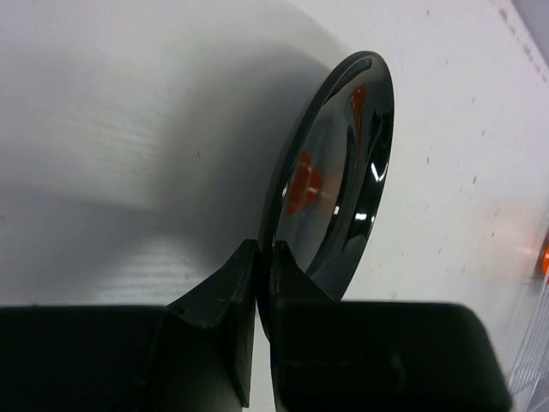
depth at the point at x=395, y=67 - 22.0 centimetres
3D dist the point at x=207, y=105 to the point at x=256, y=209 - 5.9 centimetres
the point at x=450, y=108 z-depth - 27.0 centimetres
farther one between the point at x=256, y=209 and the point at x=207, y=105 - The point at x=256, y=209
